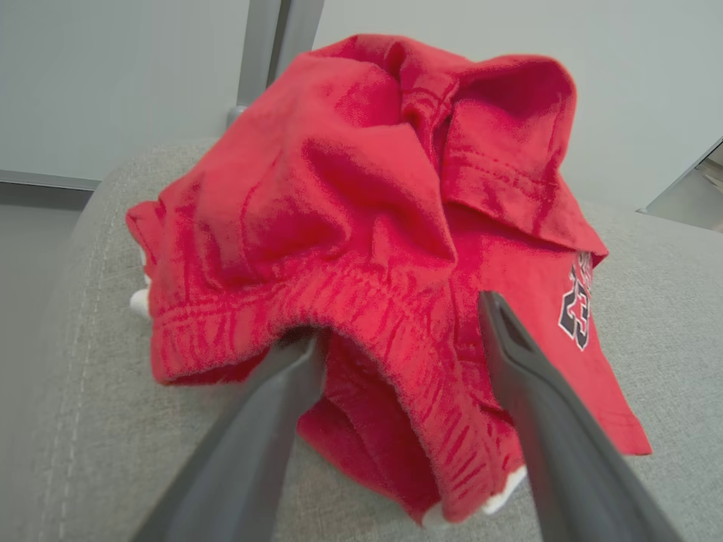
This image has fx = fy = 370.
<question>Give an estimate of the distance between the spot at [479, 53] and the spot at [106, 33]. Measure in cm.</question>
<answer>48.9 centimetres</answer>
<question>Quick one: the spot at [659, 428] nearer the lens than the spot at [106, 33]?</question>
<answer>yep</answer>
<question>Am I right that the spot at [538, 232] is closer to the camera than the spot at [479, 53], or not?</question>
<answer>yep</answer>
